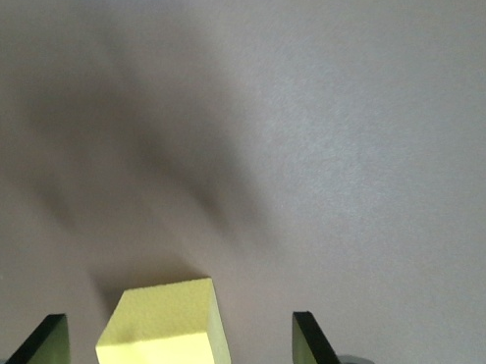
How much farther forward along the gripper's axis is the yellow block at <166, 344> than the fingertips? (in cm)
Approx. 2.0cm.
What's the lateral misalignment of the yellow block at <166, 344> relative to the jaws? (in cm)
Left 0.9cm.
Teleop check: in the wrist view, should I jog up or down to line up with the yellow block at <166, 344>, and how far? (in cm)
Down 2.4cm.
